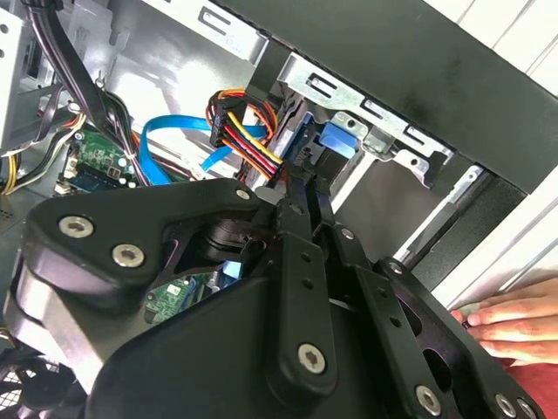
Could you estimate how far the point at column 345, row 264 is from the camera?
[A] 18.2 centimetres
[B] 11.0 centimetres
B
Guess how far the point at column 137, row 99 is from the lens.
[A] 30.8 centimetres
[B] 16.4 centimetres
A
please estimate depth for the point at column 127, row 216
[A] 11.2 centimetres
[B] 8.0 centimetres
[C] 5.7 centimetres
B
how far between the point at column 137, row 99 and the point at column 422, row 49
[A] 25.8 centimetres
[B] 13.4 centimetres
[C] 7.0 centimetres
A
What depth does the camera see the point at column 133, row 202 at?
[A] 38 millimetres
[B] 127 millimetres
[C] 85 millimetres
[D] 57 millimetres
C
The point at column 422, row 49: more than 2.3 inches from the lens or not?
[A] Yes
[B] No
A
